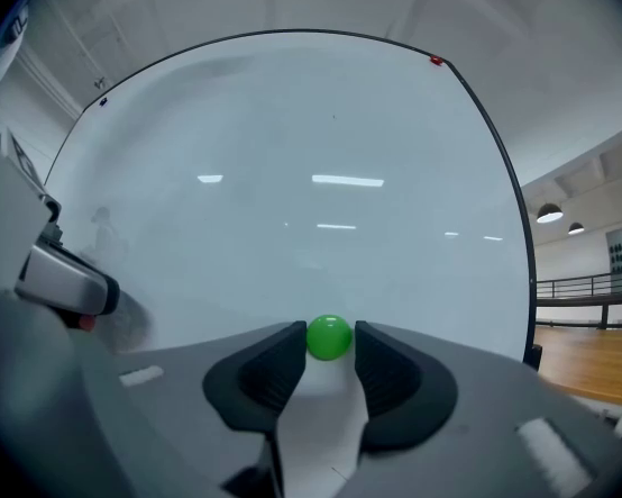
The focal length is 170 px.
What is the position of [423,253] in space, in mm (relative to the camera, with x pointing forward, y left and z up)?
(115, -87, -5)

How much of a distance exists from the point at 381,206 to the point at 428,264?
0.06 m

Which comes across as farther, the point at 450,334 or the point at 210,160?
the point at 210,160

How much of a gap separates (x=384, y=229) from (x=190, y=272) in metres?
0.15

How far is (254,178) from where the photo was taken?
0.13 m

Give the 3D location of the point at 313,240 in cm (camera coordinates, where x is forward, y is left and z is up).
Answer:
(11.8, -0.2, 0.6)

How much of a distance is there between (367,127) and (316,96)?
70 millimetres

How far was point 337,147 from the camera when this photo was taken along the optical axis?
0.428ft

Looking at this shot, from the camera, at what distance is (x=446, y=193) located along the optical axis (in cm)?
12.3

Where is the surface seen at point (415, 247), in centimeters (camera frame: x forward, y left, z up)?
(11.6, -8.0, 0.0)

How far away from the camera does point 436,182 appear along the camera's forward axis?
12.5 cm

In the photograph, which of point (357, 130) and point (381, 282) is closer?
point (381, 282)

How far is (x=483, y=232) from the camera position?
117 millimetres

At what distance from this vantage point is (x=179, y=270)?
0.382 feet

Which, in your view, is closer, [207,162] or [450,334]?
[450,334]

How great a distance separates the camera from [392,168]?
127 millimetres

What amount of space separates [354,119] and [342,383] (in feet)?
0.74

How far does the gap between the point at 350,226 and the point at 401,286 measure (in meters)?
0.06

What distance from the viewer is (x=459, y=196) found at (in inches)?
4.85

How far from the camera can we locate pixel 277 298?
4.43 inches

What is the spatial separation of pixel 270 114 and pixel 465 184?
0.21m
